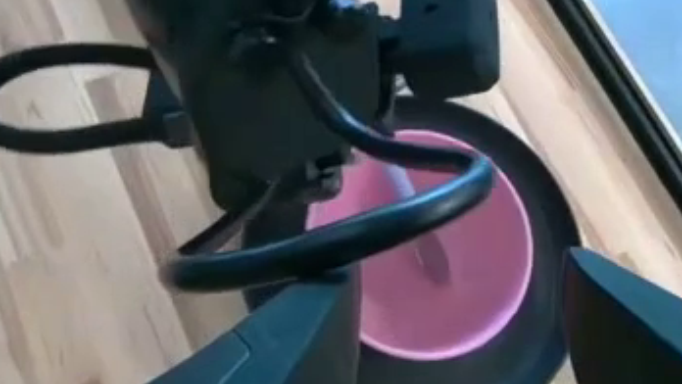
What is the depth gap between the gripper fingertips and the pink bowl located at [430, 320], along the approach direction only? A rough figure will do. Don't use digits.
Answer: Two hundred eighty-five millimetres
